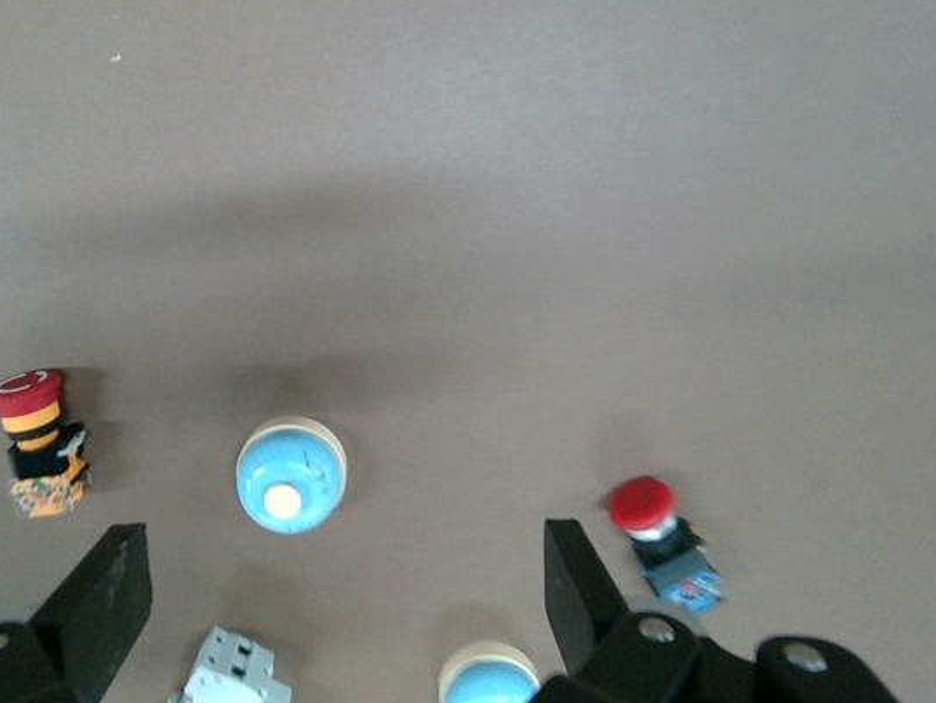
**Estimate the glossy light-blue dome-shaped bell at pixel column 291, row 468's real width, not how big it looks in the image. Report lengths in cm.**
6.0 cm

